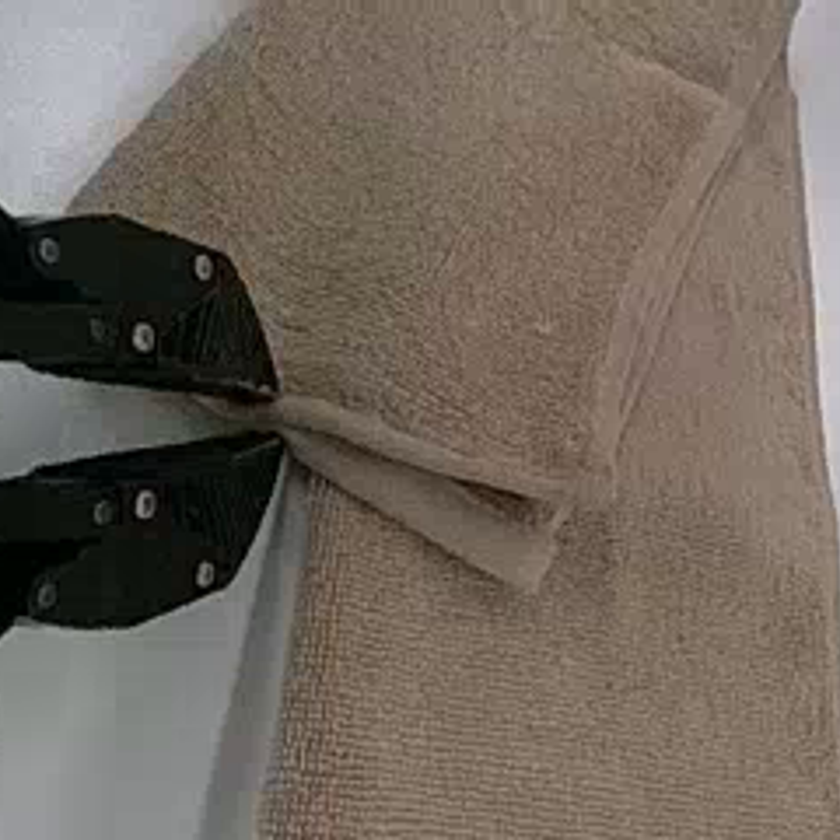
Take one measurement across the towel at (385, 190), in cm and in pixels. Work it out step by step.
Real span ≈ 16.5 cm
Opposite edges: (163, 104), (668, 300)
Span in the image = √((668 − 163)² + (300 − 104)²) = 542 px
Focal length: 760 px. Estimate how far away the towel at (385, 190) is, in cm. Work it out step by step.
Depth = focal length × real span ÷ span in the image = 760 × 16.5 ÷ 542 = 23.1 cm
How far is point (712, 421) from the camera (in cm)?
25.2
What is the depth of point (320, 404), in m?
0.197
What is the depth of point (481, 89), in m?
0.261
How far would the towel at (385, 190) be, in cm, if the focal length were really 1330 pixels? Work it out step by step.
Depth = focal length × real span ÷ span in the image = 1330 × 16.5 ÷ 542 = 40.5 cm
